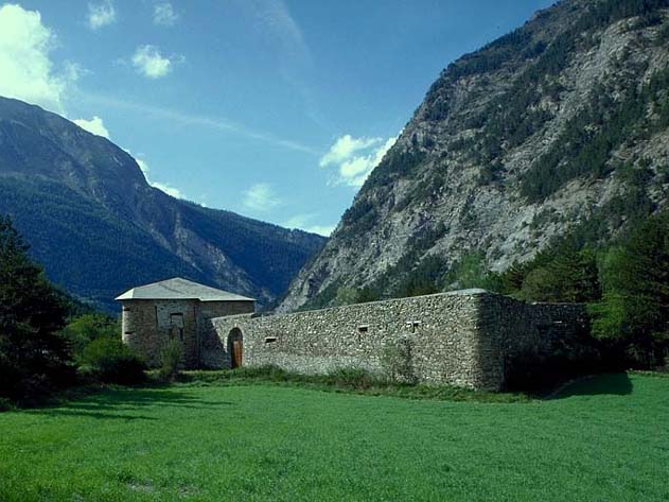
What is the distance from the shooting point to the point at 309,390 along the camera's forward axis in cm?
2331

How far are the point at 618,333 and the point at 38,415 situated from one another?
20.2 m

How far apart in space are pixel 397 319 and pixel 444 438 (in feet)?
33.1

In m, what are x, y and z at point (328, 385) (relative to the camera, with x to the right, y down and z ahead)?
(-0.26, 5.41, 23.70)

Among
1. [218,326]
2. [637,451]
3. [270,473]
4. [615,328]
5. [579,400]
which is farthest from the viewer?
[218,326]

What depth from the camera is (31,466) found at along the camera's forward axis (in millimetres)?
8163

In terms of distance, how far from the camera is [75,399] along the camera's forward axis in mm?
19542

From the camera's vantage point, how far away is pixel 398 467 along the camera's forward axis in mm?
8860

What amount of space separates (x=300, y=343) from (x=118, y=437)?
1617 centimetres

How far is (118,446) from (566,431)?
352 inches

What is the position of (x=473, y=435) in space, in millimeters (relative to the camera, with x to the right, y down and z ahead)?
(2817, 3747, 12044)

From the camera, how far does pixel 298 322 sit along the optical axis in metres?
27.3

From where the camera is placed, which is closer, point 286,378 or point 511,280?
point 286,378

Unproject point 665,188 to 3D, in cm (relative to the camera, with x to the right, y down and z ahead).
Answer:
(3586, -679, 6480)

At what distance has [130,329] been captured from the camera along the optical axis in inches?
1292

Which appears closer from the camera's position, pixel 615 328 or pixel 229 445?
pixel 229 445

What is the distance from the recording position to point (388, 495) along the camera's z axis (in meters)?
7.30

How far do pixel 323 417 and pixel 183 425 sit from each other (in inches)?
143

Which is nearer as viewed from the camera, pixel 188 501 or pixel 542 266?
pixel 188 501

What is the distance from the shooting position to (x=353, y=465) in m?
8.93

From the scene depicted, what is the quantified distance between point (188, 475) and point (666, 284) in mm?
21621

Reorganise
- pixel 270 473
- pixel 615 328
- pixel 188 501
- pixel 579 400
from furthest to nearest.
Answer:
1. pixel 615 328
2. pixel 579 400
3. pixel 270 473
4. pixel 188 501

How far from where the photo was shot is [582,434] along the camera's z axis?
39.7 feet
